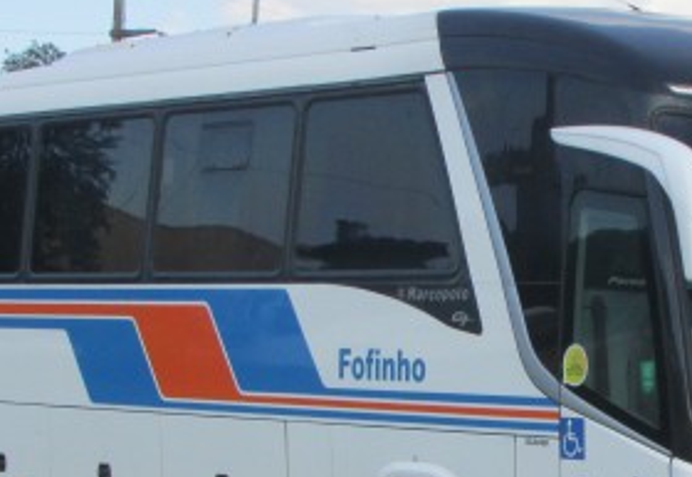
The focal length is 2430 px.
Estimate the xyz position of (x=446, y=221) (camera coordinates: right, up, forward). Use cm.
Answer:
(50, 9, 1210)

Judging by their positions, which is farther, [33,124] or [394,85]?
[33,124]

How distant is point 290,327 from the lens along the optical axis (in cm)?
1310

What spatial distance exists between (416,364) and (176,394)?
2.27 m

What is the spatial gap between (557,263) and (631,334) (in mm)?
600

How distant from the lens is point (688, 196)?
1035 centimetres

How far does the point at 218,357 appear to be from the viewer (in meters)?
13.7

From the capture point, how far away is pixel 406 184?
1241cm

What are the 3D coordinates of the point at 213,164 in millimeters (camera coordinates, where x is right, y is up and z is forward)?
(-761, 426, 14025)

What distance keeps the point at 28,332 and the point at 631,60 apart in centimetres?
558

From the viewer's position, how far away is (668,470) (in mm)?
10640

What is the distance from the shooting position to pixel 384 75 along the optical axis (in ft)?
41.6

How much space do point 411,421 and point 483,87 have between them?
68.1 inches

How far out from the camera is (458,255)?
12.0 m

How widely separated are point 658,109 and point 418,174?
5.53 ft

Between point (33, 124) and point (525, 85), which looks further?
point (33, 124)

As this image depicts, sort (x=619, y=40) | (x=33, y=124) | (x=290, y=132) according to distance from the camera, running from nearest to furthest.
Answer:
(x=619, y=40)
(x=290, y=132)
(x=33, y=124)

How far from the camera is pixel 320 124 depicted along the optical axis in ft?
43.2

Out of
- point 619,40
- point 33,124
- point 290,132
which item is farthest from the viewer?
point 33,124

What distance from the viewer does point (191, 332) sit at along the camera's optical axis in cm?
1390

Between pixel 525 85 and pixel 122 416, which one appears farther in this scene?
pixel 122 416

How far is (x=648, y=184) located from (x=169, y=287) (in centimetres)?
402

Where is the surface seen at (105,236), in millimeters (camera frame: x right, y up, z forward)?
(-1467, 14, 14842)
